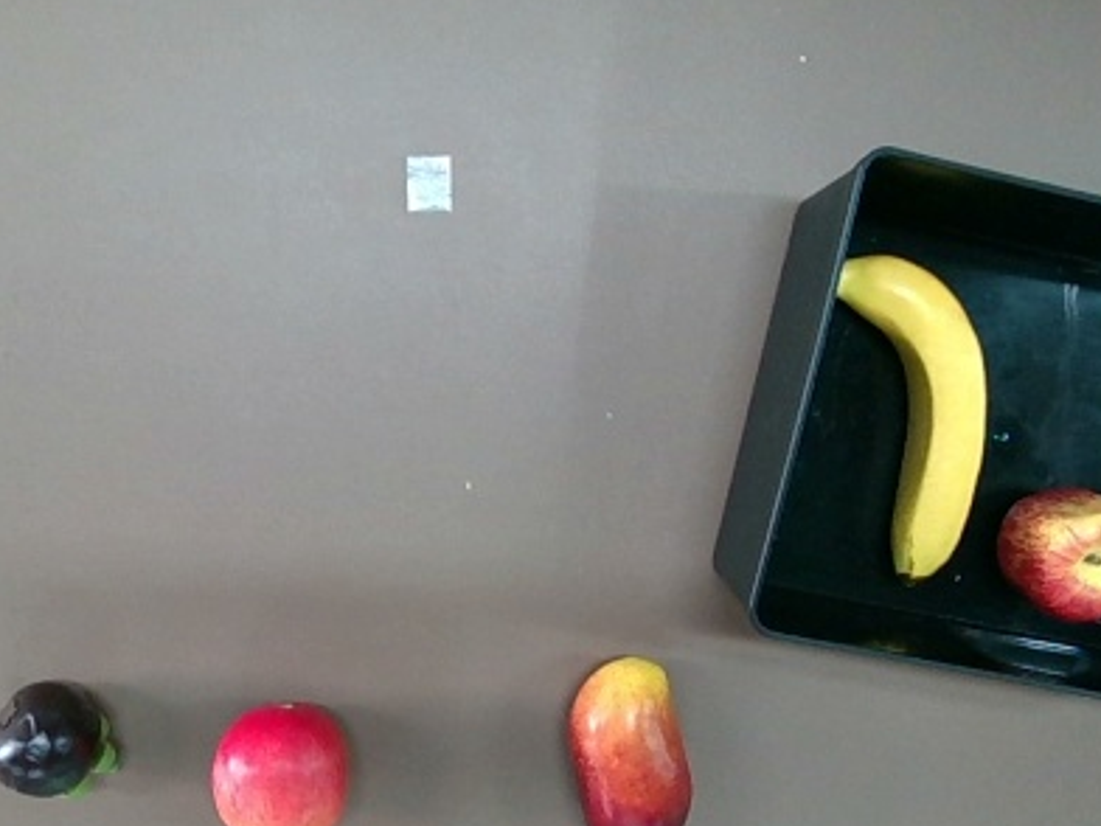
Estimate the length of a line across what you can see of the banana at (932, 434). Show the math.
True size: about 16.4 cm
Opposite edges: (896, 258), (956, 547)
Size in the image = sqrt((956 - 896)^2 + (547 - 258)^2) = 295 px
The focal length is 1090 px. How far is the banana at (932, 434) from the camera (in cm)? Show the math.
Distance from the camera = focal length * true size / size in the image = 1090 * 16.4 / 295 = 60.6 cm
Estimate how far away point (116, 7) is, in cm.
57.5
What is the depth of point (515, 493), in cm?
62.7
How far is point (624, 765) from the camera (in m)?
0.603
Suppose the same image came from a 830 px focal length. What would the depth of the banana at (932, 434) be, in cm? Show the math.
Distance from the camera = focal length * true size / size in the image = 830 * 16.4 / 295 = 46.1 cm
